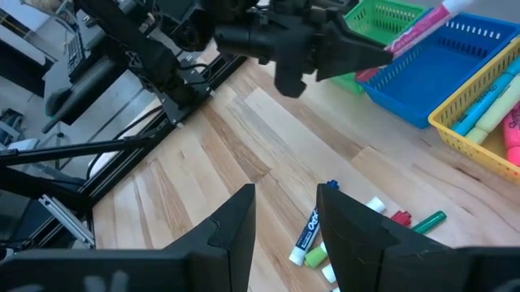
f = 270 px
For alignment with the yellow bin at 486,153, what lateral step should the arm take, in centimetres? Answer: Right: 21 centimetres.
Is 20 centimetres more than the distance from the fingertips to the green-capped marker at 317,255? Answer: No.
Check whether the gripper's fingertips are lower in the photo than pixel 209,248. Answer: No.
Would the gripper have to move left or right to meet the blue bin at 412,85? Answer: Right.
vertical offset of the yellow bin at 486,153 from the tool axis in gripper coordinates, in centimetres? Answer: Down: 4 centimetres.
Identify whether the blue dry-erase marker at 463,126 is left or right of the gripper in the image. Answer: Right.
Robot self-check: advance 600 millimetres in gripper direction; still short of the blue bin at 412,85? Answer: No.
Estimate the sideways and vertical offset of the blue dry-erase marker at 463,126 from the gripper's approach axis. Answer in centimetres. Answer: Right: 22 centimetres, down: 3 centimetres.
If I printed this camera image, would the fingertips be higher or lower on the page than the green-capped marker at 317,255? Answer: Higher.
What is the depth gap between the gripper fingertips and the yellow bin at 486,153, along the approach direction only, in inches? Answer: Roughly 6 inches.
